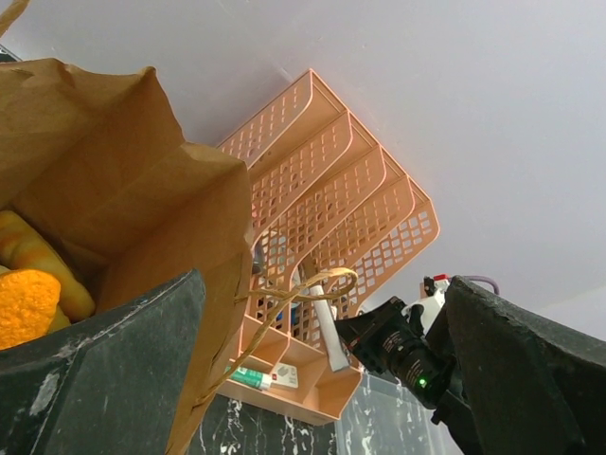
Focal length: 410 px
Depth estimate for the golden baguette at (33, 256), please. 378 millimetres
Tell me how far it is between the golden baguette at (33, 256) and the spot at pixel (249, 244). 221 millimetres
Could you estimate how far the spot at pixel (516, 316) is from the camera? 97 millimetres
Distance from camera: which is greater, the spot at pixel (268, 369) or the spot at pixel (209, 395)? The spot at pixel (268, 369)
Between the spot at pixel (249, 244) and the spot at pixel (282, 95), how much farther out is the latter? 265 millimetres
